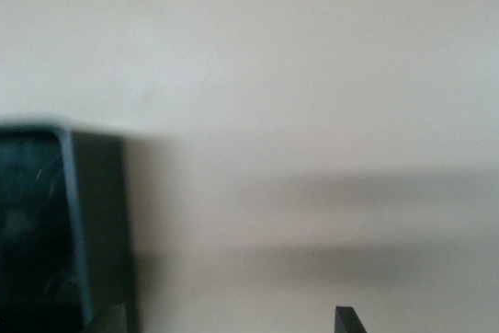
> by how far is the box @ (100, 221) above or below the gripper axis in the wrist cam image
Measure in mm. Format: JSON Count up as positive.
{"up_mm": 19}
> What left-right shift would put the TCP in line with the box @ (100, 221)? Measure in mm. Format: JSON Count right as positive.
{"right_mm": -110}
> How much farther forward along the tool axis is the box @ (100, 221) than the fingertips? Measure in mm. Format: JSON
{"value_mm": 116}
